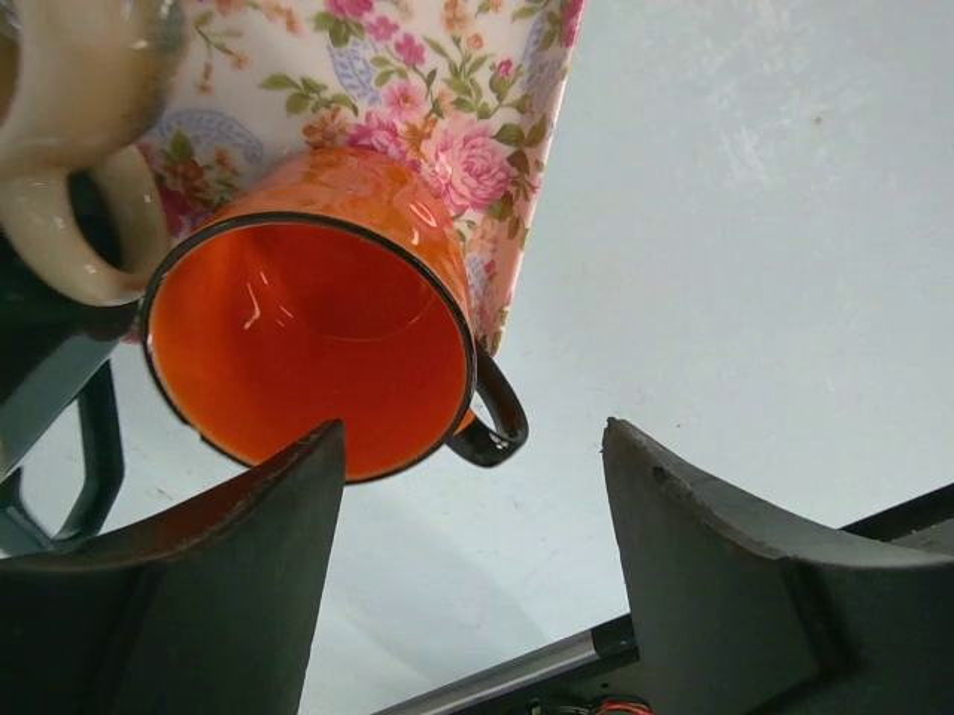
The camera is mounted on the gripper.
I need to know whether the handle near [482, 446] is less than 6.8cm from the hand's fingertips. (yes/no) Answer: yes
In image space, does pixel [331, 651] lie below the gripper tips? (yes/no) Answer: yes
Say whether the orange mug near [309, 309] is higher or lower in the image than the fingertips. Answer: higher
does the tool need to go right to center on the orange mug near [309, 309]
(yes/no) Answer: no
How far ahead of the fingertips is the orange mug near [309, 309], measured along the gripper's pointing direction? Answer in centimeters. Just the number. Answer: 8.4
